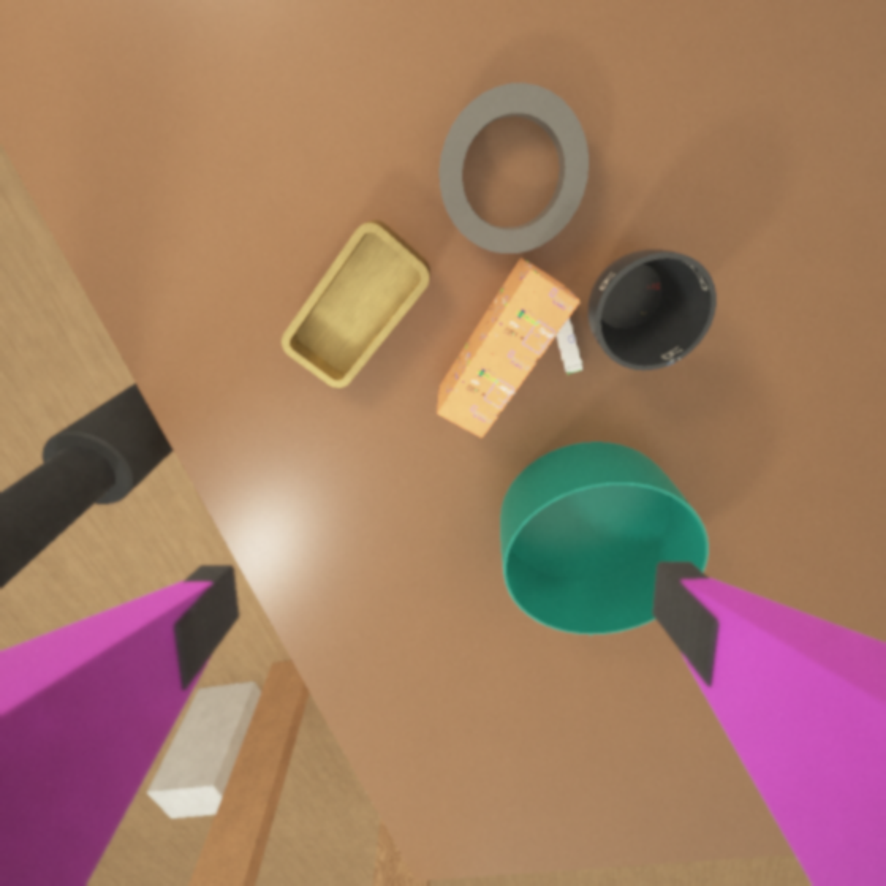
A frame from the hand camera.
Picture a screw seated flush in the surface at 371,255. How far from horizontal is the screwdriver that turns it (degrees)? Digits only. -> 90
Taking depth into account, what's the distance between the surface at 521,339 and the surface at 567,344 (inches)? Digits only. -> 3.0
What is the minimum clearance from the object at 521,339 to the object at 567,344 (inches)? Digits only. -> 0.2
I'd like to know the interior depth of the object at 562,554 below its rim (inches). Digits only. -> 2.9
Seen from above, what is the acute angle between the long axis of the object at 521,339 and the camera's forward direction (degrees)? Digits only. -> 28
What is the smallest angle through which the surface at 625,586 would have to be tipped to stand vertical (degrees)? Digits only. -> 3
